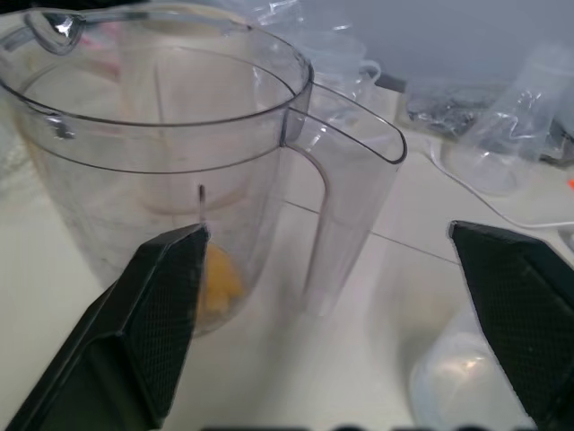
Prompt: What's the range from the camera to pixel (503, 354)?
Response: about 76 mm

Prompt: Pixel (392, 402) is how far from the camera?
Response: about 237 mm

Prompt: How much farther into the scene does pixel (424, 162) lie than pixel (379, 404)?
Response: about 219 mm

